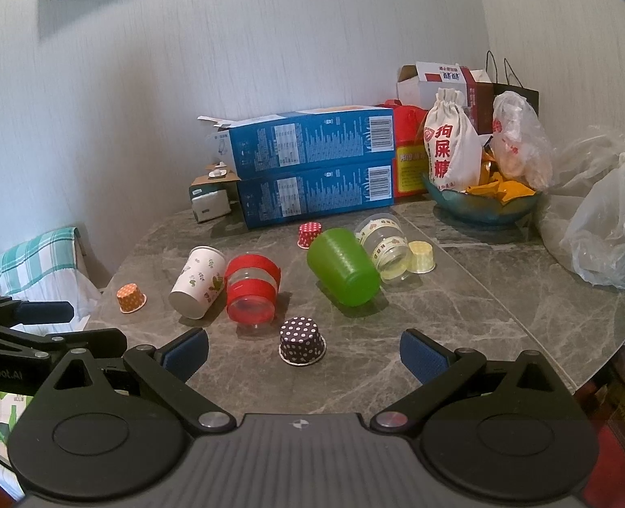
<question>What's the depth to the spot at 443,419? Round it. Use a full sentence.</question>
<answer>The spot at 443,419 lies at roughly 5 cm from the camera.</answer>
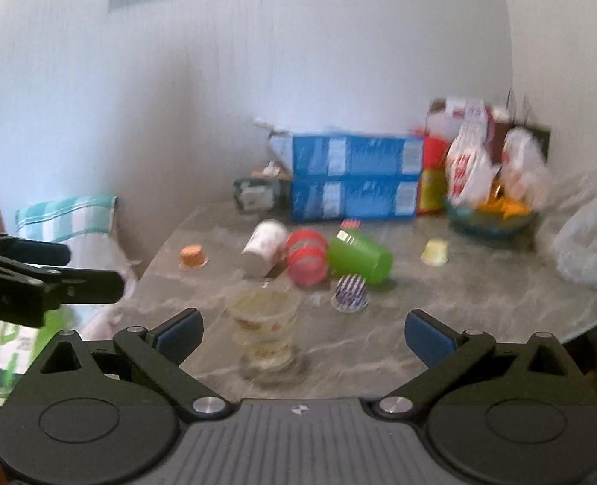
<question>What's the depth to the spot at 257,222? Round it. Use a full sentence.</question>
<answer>The spot at 257,222 lies at roughly 77 cm from the camera.</answer>
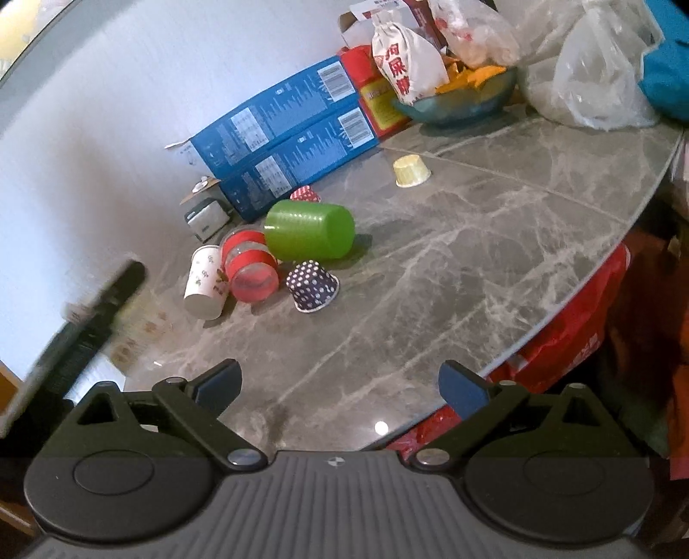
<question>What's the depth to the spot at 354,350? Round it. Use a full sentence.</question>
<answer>The spot at 354,350 lies at roughly 25 cm from the camera.</answer>
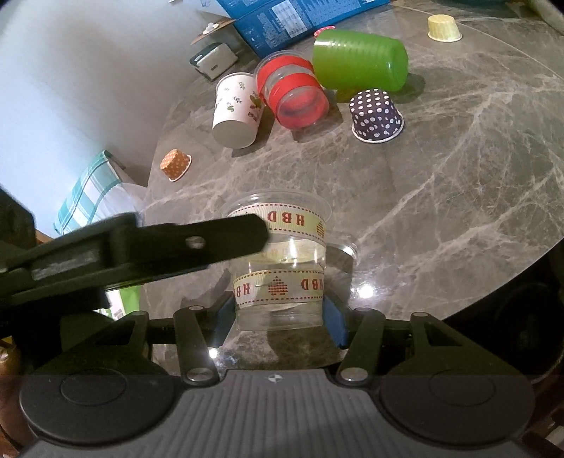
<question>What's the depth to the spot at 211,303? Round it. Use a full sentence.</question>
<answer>The spot at 211,303 lies at roughly 23 cm from the camera.</answer>
